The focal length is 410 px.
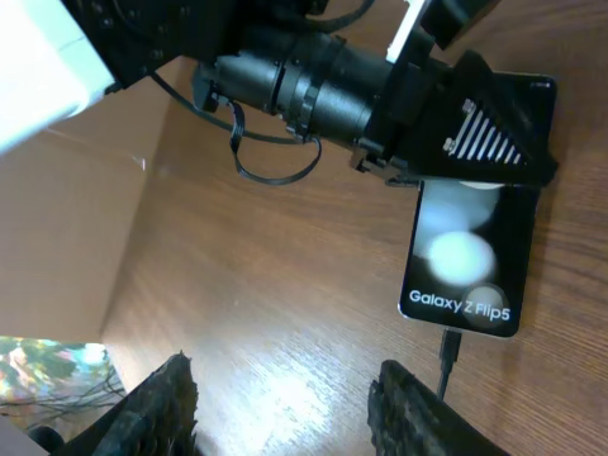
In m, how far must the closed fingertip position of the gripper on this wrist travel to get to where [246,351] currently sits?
0.381

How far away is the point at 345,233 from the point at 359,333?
0.304ft

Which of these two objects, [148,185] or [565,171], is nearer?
[565,171]

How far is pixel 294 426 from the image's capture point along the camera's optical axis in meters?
0.375

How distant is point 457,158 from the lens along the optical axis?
0.216 metres

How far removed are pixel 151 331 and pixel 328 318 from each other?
0.402 m

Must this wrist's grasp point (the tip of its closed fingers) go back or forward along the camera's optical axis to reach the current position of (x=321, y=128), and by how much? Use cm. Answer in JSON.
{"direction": "forward", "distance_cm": 14.4}

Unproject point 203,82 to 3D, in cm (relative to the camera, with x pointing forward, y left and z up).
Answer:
(24.1, 6.0, 8.6)

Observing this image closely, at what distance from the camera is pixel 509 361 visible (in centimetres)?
25.5

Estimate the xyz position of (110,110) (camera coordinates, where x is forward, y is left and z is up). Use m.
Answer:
(0.786, 0.379, 0.229)

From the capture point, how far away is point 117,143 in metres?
0.806

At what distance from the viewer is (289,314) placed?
1.366 feet

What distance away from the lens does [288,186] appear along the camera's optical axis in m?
0.470

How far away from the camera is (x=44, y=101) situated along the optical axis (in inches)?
7.16

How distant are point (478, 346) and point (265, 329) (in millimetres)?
232

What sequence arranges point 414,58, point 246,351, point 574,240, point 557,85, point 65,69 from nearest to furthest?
1. point 65,69
2. point 414,58
3. point 574,240
4. point 557,85
5. point 246,351

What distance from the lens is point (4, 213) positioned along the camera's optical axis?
28.42 inches

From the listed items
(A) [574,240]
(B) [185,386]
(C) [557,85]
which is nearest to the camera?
(B) [185,386]

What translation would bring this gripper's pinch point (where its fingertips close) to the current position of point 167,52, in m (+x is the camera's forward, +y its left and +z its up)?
(0.100, 0.062, 0.119)

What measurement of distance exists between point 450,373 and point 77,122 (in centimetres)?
77.0

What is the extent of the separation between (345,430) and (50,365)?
7.782 feet

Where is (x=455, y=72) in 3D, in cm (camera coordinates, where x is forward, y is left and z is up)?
(20.9, -7.6, 7.8)

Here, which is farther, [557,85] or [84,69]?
[557,85]

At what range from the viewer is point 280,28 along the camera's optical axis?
0.226 m

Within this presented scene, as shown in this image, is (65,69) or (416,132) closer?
(65,69)

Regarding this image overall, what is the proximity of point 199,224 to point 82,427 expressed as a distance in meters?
2.090

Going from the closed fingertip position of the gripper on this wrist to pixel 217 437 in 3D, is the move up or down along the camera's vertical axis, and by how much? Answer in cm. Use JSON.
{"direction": "down", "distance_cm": 20.3}
